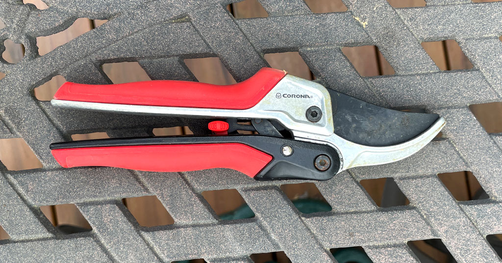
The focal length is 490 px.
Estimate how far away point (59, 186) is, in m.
0.297
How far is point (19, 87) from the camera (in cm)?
29.2
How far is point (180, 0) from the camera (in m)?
0.289
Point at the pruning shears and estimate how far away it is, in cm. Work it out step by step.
Pixel: (273, 116)
Edges: (53, 104), (439, 131)
Size in the image = sqrt((439 - 53)^2 + (131 - 104)^2) = 387 px
Physical size ≈ 20.9 cm
Distance = focal length * physical size / size in the image = 490 * 20.9 / 387 = 26.5 cm
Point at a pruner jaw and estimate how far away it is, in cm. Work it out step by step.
Pixel: (382, 152)
Edges: (340, 157), (445, 123)
Size in the image = sqrt((445 - 340)^2 + (157 - 123)^2) = 110 px
Physical size ≈ 6.1 cm
Distance = focal length * physical size / size in the image = 490 * 6.1 / 110 = 27.2 cm
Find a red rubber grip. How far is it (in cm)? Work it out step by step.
Pixel: (176, 92)
Edges: (54, 95), (285, 73)
Size in the image = sqrt((285 - 54)^2 + (95 - 73)^2) = 232 px
Physical size ≈ 12.2 cm
Distance = focal length * physical size / size in the image = 490 * 12.2 / 232 = 25.8 cm
